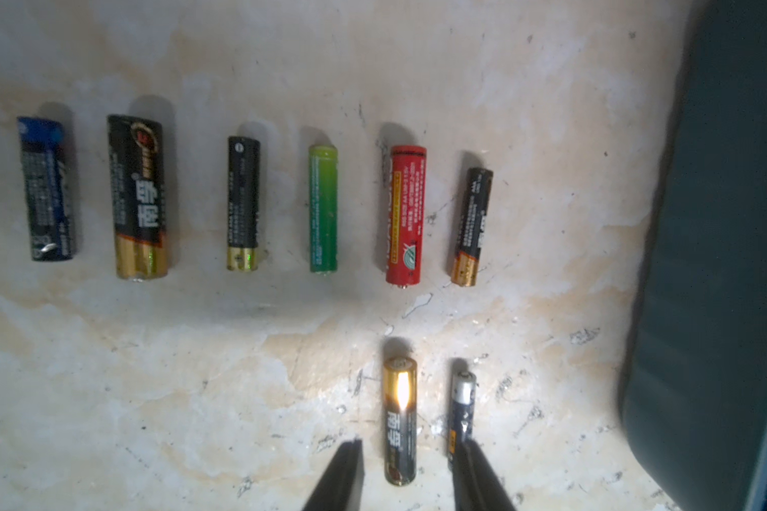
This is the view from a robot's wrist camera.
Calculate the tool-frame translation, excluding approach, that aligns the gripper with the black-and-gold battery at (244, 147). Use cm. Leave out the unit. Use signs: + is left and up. +5.7, +6.9
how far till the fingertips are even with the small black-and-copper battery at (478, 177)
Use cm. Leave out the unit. 6.5
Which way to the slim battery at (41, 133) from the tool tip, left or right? left
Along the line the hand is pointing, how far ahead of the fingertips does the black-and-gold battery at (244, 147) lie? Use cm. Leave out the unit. 5.5
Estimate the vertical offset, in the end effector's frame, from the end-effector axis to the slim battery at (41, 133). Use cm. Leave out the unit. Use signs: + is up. +7.5
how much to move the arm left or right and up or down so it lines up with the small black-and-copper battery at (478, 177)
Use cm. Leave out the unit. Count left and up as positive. -2.3, +5.7
